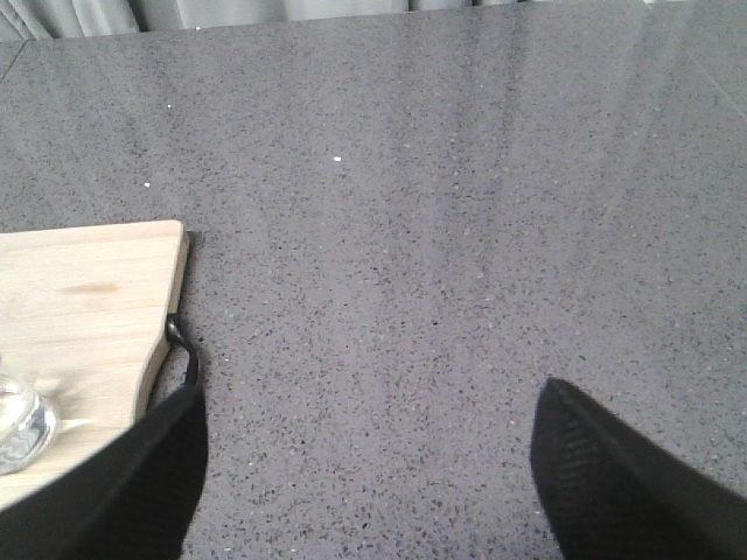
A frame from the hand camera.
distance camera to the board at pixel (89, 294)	36.4 cm.
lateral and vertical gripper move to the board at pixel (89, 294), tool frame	Left by 18.0 cm, down by 7.3 cm.
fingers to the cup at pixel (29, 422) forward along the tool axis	14.5 cm.
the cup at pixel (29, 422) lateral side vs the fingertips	Left.
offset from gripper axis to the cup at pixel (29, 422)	Left by 17.1 cm, down by 10.2 cm.
